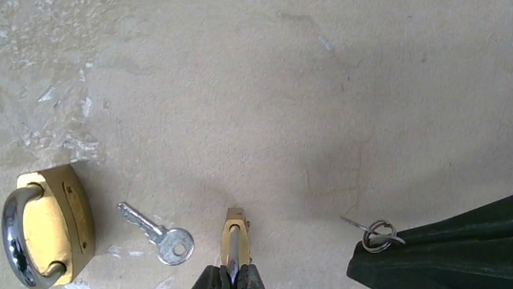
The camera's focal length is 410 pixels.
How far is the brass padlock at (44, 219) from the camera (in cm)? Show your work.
True size ≈ 4.5 cm
Edges: (34, 171), (59, 284)
Size in pixels = √((59 - 34)² + (284 - 171)²) = 116 px
Distance from the camera = focal length × true size / size in pixels = 410 × 4.5 / 116 = 15.9 cm
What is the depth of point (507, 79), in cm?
21.9
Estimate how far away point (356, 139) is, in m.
0.214
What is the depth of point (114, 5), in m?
0.189
